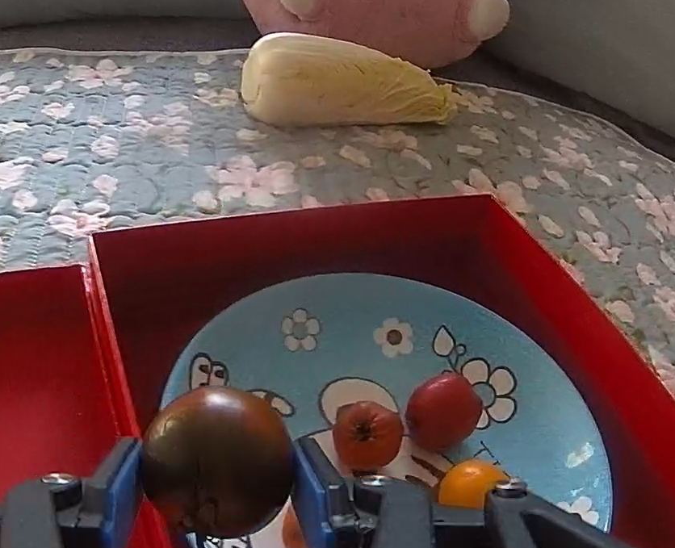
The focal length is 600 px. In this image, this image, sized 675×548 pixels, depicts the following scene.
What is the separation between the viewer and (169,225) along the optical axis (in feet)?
0.882

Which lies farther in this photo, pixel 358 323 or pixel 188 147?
pixel 188 147

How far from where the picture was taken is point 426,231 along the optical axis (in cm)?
34.6

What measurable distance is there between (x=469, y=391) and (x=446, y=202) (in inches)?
4.71

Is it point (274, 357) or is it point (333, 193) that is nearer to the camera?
point (274, 357)

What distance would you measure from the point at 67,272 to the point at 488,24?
0.557 m

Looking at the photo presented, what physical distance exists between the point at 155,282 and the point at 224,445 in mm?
168

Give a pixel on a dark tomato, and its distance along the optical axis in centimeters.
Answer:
[216,461], 12.7 centimeters

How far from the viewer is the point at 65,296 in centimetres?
28.0

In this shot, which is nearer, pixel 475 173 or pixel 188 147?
pixel 188 147

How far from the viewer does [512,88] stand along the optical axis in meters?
0.734

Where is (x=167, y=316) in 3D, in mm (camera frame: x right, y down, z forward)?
(-84, 21, 290)

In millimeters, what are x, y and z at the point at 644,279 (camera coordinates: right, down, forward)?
(254, 1, 450)

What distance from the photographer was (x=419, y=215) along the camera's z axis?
33.8 cm

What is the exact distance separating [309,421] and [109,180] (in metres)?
0.237

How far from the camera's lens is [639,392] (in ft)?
0.869

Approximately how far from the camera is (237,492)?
0.415ft

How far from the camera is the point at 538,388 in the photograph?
0.958 ft
